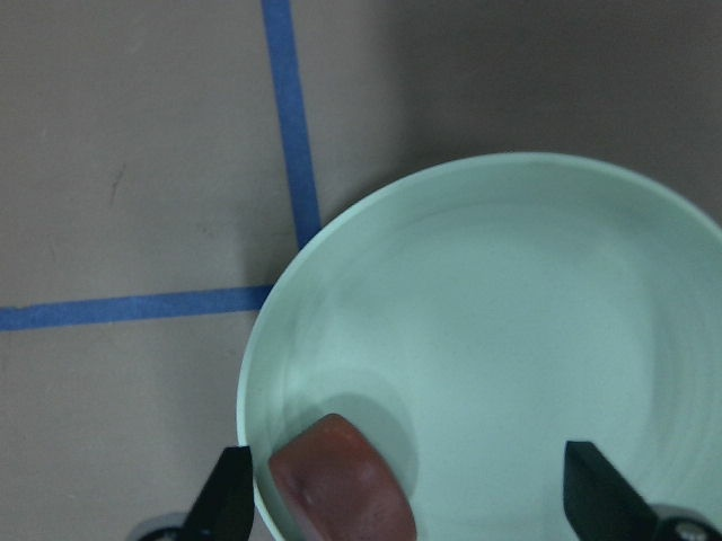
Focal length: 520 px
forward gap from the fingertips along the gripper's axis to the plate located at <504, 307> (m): 0.049
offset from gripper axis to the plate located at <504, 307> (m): 0.042 right, then 0.039 up
